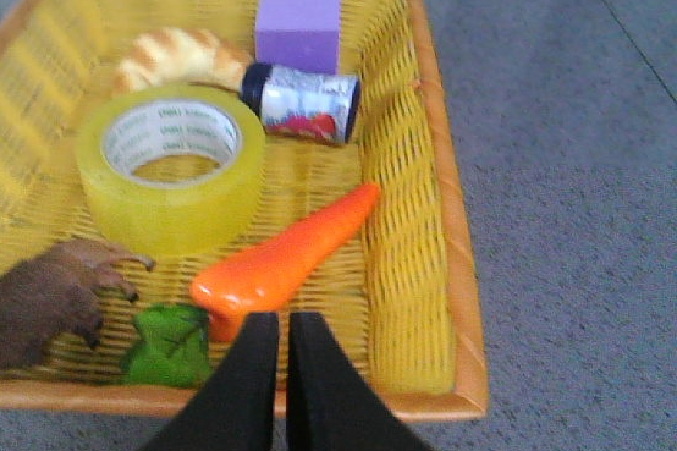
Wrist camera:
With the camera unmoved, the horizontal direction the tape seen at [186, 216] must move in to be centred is right.
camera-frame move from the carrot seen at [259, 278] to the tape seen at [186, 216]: 4.1cm to the left, 3.1cm up and 2.5cm forward
